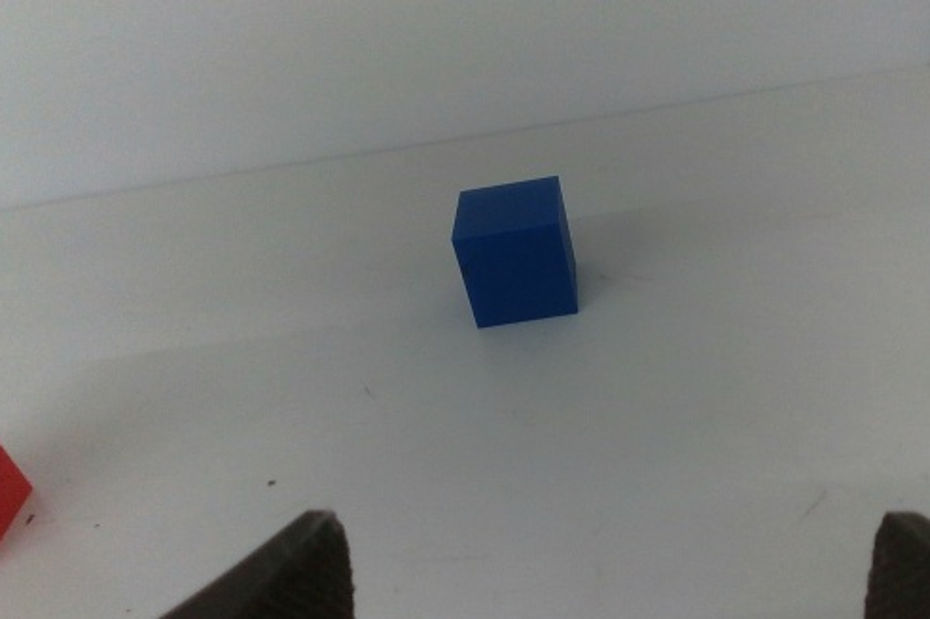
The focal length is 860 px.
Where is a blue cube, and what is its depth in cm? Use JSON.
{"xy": [514, 248], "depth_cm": 39.8}
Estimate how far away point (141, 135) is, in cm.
65.2
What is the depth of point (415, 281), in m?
0.477
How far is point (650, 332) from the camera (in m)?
0.398
